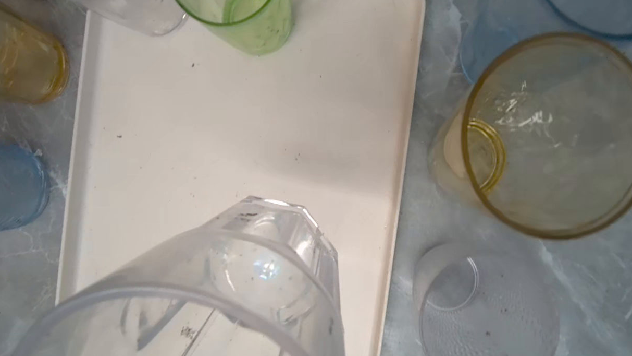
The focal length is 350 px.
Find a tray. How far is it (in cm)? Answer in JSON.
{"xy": [205, 123], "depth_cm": 29.4}
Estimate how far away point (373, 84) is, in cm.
28.8
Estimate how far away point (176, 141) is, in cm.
29.5
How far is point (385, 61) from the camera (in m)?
0.288
